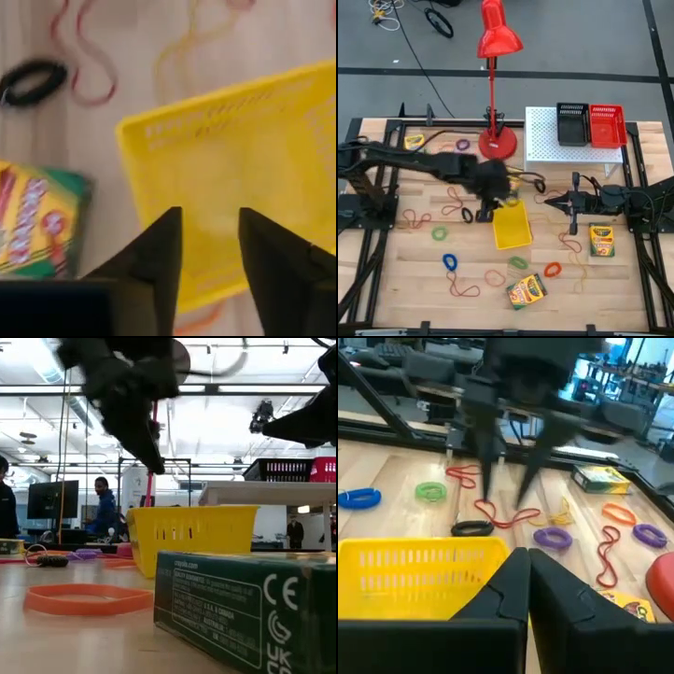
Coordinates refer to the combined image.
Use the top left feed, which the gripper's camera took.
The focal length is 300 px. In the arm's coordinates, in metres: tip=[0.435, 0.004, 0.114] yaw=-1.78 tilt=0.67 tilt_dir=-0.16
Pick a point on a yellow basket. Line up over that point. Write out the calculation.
Yellow basket: at (257, 177)
Where the gripper would land: (204, 248)
Gap right in the picture ≈ 0.041 m
Gap up in the picture ≈ 0.053 m
Picture right, in the arm's axes = (cos(yaw), sin(yaw)) = (cos(-1.78), sin(-1.78)) = (-0.208, -0.978)
Picture up, in the arm's axes = (-sin(yaw), cos(yaw)) = (0.978, -0.208)
Move = gap right * picture right + gap up * picture up = 0.041 * (-0.208, -0.978) + 0.053 * (0.978, -0.208) = (0.043, -0.051) m
New position = tip + move = (0.435, 0.004) + (0.043, -0.051) = (0.478, -0.047) m
Length of the move = sqrt(0.043^2 + (-0.051)^2) = 0.067 m
Lined up before moving (within 0.02 m)? 0.067 >= 0.02, so no
